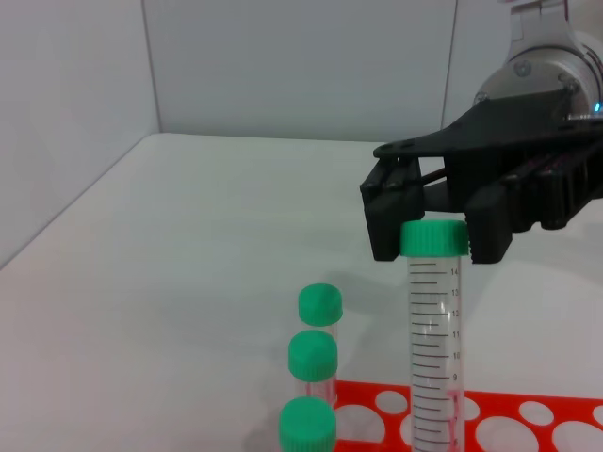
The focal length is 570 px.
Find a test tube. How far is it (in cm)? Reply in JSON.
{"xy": [313, 347], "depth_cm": 23.7}
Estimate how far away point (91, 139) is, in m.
0.627
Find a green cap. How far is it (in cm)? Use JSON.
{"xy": [306, 423], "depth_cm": 20.4}
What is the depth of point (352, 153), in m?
0.727
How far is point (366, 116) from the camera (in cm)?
76.0
